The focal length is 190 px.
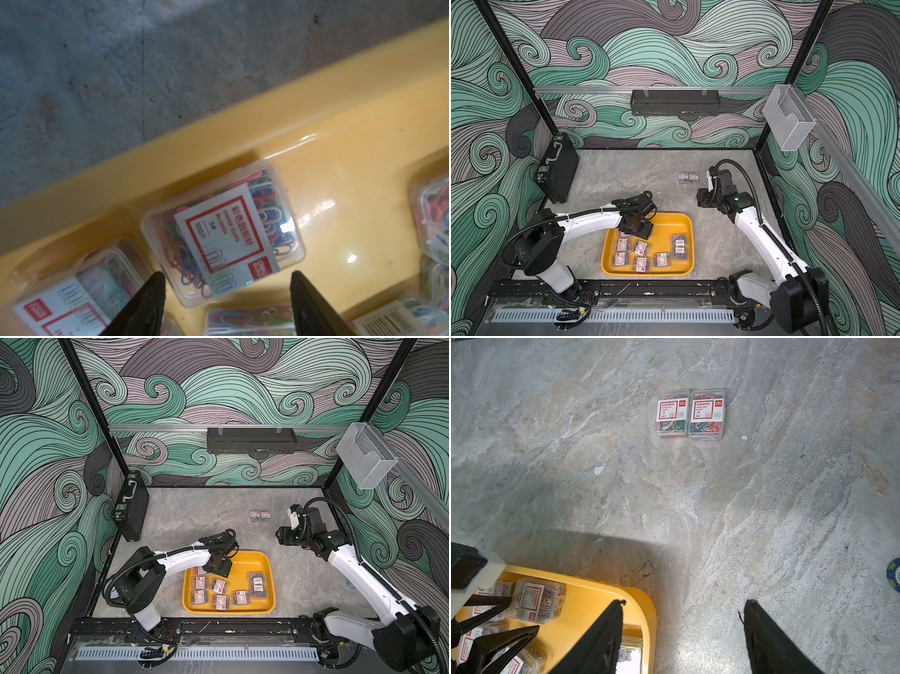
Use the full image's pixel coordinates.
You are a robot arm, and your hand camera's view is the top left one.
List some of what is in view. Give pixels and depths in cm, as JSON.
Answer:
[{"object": "labelled box", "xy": [223, 233], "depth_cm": 8.9}]

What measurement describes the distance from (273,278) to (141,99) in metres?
0.131

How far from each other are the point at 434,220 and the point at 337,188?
6.0 cm

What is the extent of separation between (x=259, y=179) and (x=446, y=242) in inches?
4.96

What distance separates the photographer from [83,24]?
0.308 feet

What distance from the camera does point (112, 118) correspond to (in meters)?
0.104

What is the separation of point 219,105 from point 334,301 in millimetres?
148

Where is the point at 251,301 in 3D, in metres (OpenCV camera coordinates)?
(0.018, 0.085, 0.127)

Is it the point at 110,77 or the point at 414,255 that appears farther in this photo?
the point at 414,255

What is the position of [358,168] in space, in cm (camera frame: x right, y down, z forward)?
(7.9, 0.0, 11.0)

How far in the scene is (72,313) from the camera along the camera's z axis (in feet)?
0.299

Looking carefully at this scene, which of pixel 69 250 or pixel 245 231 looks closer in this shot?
pixel 245 231

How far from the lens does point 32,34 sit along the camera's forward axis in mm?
94

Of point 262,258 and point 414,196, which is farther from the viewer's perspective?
point 414,196

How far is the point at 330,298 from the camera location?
0.427 feet

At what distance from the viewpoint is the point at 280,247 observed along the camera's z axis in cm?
9.2

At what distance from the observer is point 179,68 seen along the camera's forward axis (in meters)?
0.100

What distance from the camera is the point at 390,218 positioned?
0.119 meters
